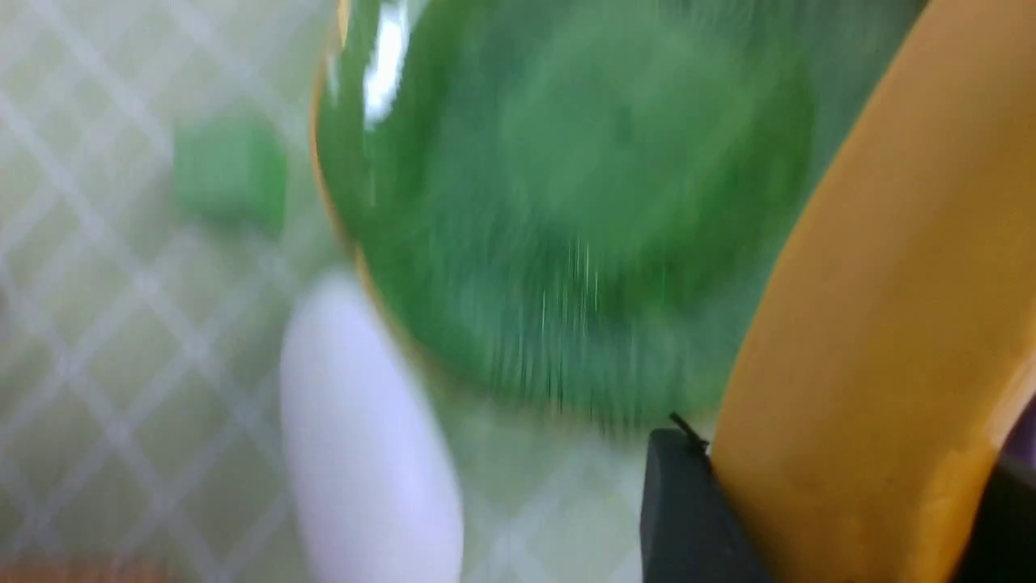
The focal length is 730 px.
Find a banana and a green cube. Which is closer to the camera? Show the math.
Banana: pixel (874, 324), depth ≈ 7.6 cm
Green cube: pixel (231, 173), depth ≈ 27.5 cm
Compare the depths: 7.6 < 27.5
Answer: banana
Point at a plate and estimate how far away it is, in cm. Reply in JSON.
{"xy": [566, 203], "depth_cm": 28.1}
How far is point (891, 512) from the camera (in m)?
0.08
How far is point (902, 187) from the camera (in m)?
0.07
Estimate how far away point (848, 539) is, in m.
0.08
